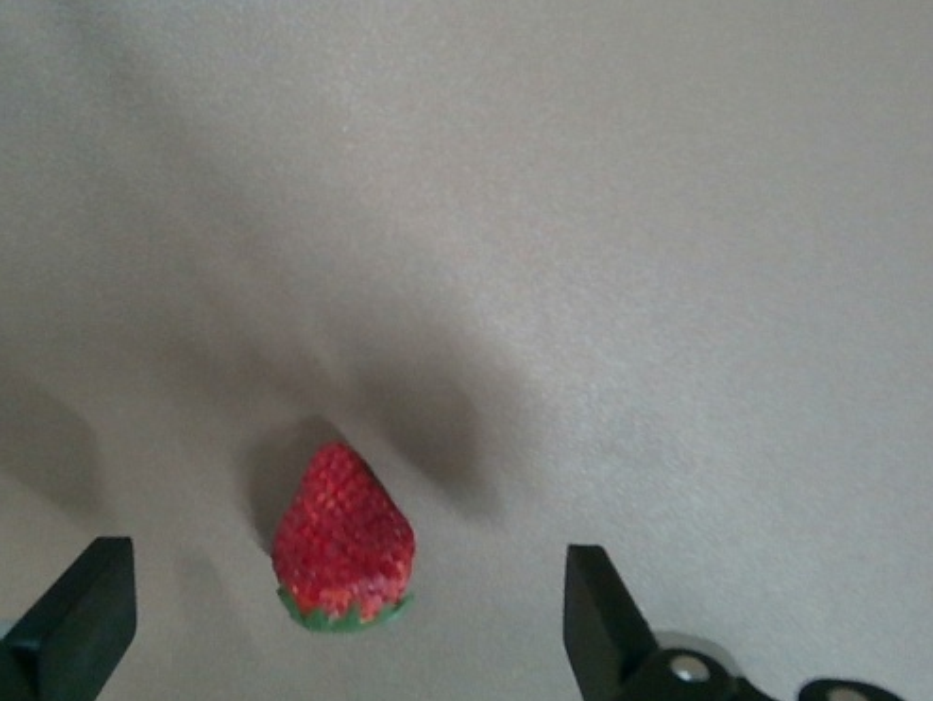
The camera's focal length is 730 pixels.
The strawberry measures 31mm across.
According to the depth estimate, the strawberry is 154mm from the camera.
